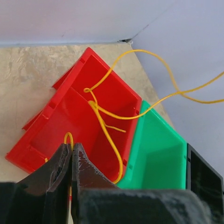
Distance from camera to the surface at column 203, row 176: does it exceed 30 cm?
Yep

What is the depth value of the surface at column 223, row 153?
Roughly 52.4 cm

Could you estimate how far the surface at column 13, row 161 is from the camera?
Roughly 20.2 cm

